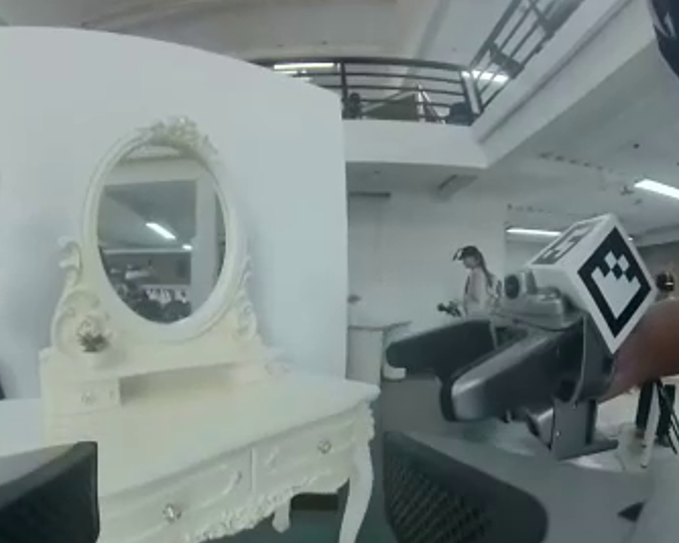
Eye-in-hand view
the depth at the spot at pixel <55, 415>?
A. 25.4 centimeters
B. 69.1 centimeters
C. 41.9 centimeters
C
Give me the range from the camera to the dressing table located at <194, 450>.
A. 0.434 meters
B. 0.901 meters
A
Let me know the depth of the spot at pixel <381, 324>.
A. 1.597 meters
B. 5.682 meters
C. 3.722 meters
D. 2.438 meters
C
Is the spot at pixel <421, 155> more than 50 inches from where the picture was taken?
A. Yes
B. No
A
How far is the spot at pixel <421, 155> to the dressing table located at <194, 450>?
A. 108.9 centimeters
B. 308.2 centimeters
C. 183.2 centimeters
B
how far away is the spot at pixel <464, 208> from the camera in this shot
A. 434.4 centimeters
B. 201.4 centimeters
A
